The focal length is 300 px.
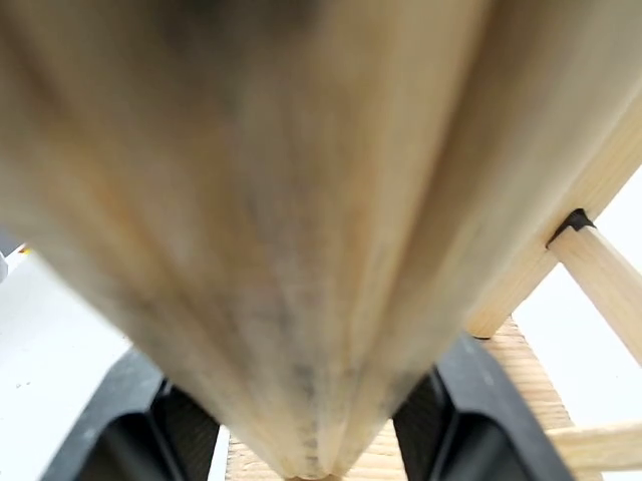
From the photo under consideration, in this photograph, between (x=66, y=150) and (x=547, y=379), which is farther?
(x=547, y=379)

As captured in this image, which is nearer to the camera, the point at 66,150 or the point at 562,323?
the point at 66,150

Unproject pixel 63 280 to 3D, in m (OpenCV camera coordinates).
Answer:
(-0.039, 0.003, 0.047)

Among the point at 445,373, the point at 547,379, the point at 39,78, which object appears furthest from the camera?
the point at 547,379

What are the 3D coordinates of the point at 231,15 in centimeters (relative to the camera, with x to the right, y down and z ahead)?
(-0.9, -2.5, 3.2)

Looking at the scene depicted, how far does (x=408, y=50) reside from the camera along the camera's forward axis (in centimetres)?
3.4

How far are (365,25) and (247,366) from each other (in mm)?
54

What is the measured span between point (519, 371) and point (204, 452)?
27.9 centimetres

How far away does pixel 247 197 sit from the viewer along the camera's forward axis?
4.1 cm

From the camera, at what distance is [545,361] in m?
0.266

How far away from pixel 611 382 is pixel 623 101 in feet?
1.088

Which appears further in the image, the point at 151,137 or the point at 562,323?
the point at 562,323

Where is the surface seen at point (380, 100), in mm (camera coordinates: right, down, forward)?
(8, -19, 36)

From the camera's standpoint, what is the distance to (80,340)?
0.239 meters

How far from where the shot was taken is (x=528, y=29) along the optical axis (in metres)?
0.034

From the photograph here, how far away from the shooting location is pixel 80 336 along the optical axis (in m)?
0.241

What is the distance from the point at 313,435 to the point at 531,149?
68 millimetres

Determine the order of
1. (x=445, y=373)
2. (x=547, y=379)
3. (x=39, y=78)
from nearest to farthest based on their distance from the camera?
(x=39, y=78), (x=445, y=373), (x=547, y=379)

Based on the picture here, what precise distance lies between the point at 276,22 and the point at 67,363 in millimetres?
283

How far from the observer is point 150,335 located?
2.09 inches

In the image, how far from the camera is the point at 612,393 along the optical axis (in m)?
0.251

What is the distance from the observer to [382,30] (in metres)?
0.033

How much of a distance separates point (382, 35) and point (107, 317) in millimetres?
57
